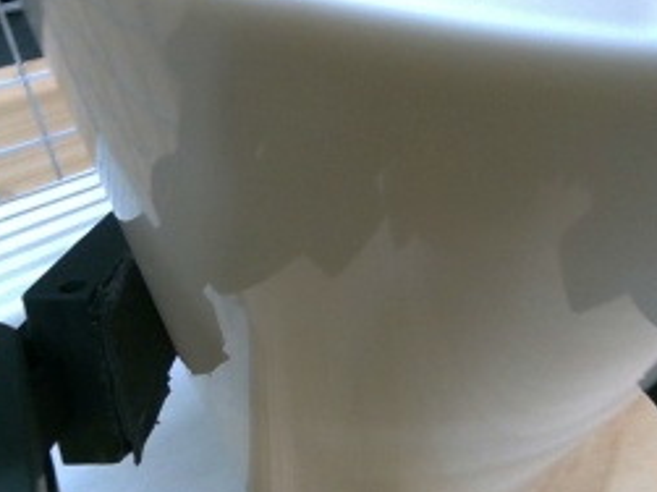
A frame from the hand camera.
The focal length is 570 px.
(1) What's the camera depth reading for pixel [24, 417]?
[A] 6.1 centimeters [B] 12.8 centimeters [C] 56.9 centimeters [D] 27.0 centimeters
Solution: A
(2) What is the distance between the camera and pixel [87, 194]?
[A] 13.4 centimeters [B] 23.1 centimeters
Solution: B
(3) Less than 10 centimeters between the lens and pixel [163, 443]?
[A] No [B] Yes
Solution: A
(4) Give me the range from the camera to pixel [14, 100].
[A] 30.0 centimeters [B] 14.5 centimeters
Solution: A
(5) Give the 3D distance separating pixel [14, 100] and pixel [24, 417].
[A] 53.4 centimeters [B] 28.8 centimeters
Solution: B
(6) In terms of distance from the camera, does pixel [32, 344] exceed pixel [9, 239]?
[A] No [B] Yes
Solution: A
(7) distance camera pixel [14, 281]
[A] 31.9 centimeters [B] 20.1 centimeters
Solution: B
